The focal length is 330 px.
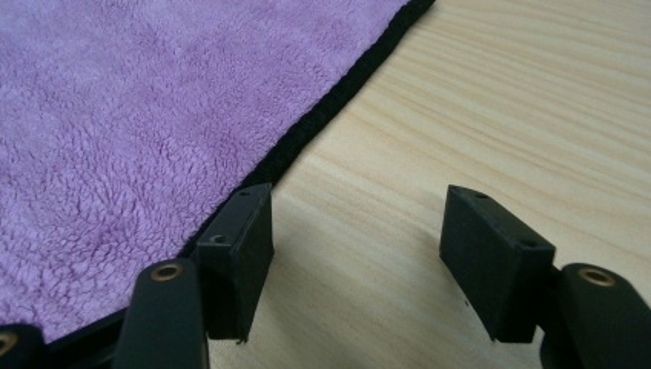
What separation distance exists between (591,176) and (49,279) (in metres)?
0.189

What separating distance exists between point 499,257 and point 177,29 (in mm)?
176

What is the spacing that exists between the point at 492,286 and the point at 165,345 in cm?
6.2

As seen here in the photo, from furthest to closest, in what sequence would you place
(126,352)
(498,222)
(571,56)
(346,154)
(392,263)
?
(571,56)
(346,154)
(392,263)
(498,222)
(126,352)

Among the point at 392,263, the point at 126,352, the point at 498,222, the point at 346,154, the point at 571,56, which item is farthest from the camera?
the point at 571,56

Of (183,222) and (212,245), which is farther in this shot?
(183,222)

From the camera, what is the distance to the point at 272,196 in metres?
0.120

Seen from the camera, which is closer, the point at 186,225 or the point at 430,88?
the point at 186,225

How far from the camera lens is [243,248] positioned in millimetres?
68

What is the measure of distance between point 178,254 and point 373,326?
6.1cm

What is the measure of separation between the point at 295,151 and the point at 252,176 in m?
0.019

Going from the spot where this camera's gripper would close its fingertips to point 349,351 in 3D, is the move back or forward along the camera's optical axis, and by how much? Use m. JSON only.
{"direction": "back", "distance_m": 0.019}

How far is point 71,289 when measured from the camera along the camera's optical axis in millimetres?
102

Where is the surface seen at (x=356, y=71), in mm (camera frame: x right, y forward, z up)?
(15, 153, 52)

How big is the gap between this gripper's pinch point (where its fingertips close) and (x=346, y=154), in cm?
2.5

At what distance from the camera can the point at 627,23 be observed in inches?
6.73

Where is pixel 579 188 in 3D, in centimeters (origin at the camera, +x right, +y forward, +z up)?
(9.3, 12.1, -0.1)

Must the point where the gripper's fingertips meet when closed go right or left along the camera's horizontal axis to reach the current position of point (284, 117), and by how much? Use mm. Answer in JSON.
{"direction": "left", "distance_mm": 25}

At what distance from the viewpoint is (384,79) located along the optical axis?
0.150 meters

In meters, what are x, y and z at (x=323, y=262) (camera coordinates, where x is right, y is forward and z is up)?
(-0.001, 0.107, -0.025)

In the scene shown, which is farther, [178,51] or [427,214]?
[178,51]

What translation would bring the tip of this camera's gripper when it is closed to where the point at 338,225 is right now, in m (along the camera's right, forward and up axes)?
(-0.004, 0.001, -0.007)

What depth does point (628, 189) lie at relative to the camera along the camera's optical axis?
0.120 metres

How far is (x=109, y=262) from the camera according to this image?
4.19 inches

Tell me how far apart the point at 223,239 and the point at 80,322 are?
0.059 meters

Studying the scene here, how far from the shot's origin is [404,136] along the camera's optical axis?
0.134m

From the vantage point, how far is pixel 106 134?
0.134 metres
